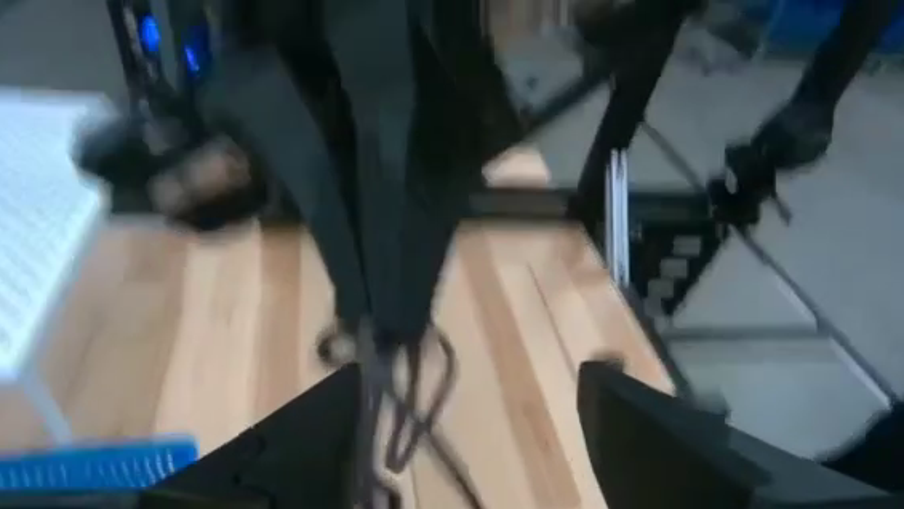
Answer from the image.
How distant is the blue bin seen at (130, 464) from the gripper fingertips? (Unit: cm) Number only. -> 33.0
